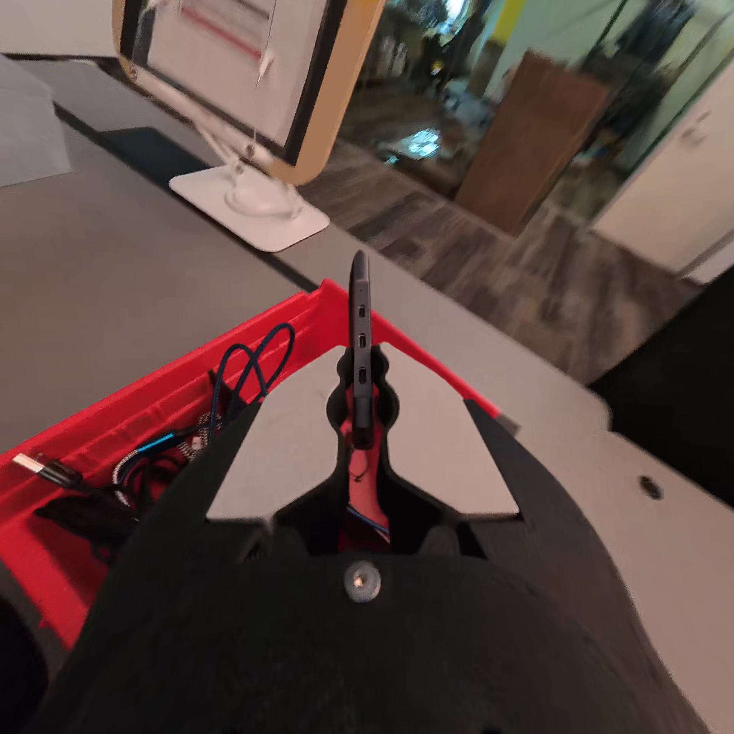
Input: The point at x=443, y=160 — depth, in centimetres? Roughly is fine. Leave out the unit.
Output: 271
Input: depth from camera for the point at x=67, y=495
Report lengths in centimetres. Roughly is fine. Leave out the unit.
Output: 20
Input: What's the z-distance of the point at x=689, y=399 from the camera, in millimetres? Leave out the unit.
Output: 543
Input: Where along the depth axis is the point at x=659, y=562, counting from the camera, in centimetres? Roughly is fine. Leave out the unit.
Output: 38
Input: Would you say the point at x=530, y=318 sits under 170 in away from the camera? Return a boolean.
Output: True
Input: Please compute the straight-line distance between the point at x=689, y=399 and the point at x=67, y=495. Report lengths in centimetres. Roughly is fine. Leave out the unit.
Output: 84
